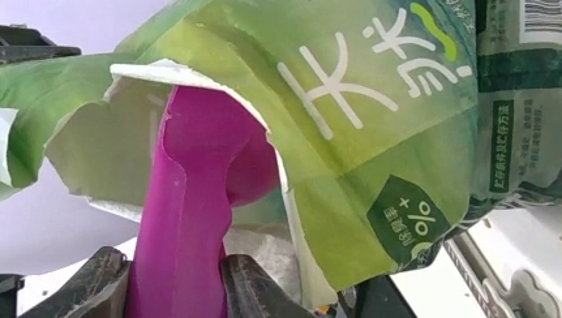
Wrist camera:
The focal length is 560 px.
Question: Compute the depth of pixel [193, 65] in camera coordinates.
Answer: 15.9 cm

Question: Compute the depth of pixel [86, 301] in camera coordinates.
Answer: 9.2 cm

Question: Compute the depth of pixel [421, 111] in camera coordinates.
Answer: 17.4 cm

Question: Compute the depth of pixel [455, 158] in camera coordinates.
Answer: 17.6 cm

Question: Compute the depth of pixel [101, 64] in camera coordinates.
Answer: 18.5 cm

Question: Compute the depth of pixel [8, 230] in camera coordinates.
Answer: 81.3 cm

